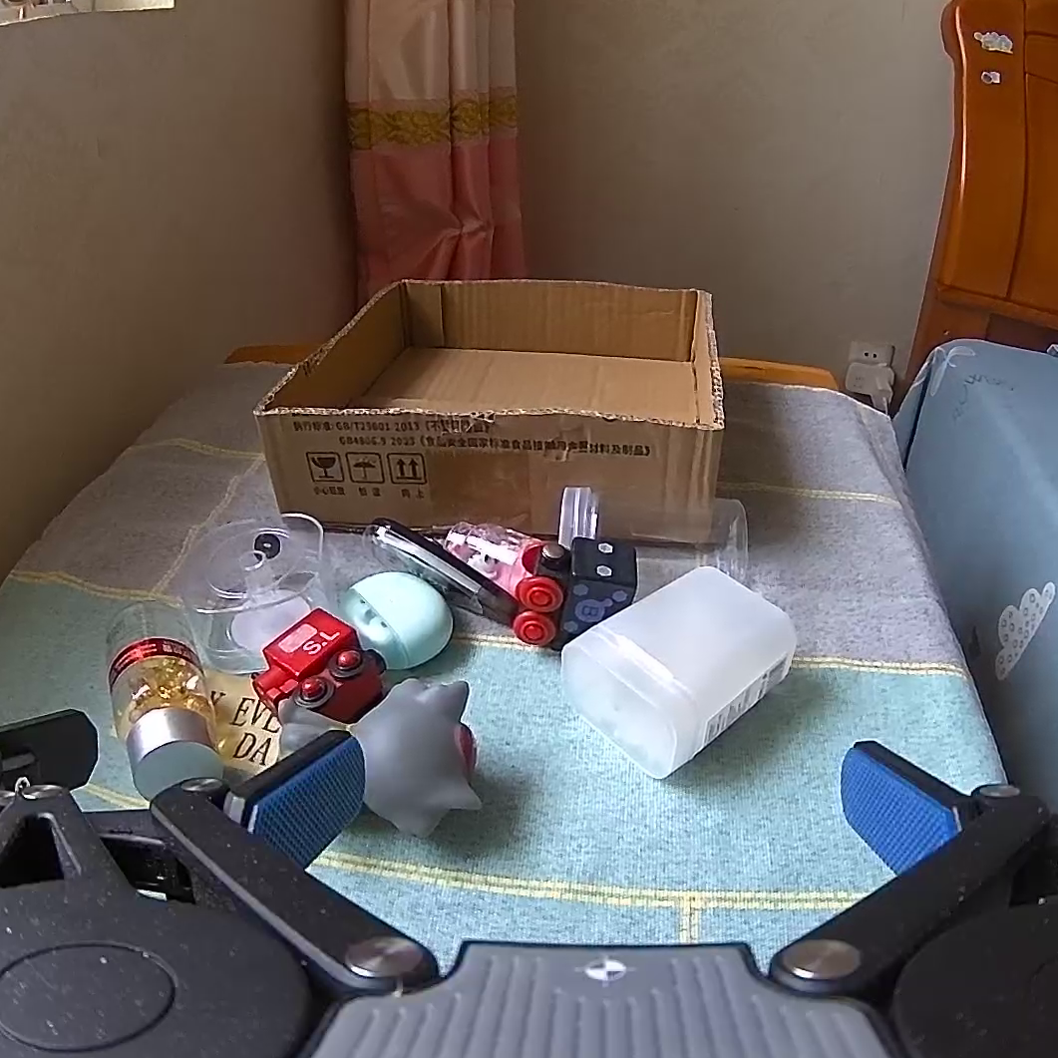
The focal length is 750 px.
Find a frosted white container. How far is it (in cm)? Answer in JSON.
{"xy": [681, 665], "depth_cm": 28.7}
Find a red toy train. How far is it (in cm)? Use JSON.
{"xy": [317, 660], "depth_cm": 29.9}
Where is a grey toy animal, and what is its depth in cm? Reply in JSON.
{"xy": [422, 755], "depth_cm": 25.3}
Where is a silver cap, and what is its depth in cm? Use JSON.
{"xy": [174, 754], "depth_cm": 24.7}
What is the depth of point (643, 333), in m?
0.57
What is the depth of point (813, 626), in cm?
36.9
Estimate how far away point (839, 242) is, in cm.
116.5
